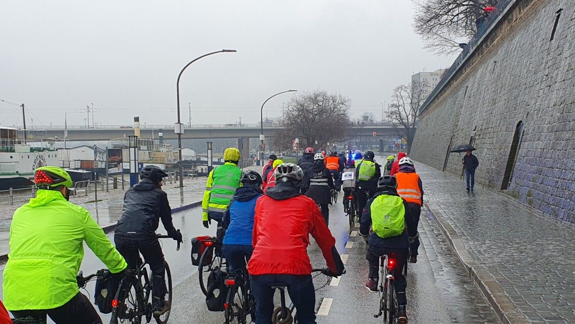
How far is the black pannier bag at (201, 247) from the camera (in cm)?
799.2
